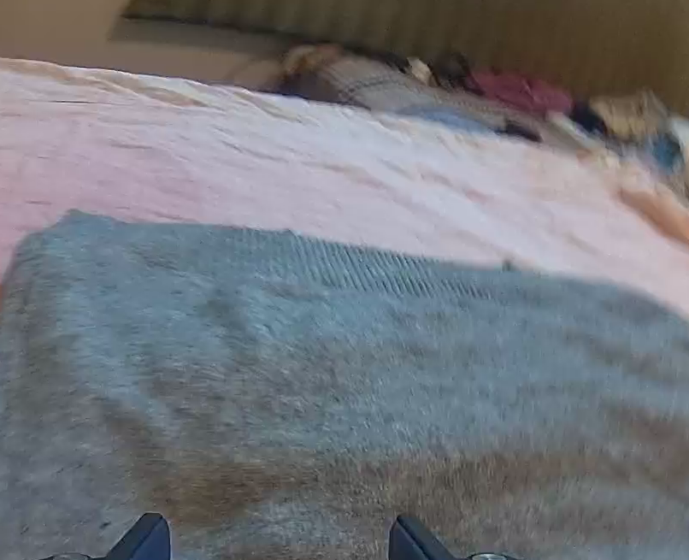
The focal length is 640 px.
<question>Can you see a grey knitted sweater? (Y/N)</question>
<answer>Y</answer>
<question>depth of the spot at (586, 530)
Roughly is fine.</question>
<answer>Approximately 220 millimeters.</answer>
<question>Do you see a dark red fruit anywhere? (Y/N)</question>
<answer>N</answer>
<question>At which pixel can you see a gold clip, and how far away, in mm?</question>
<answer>I can't tell, because I don't see any gold clip.</answer>
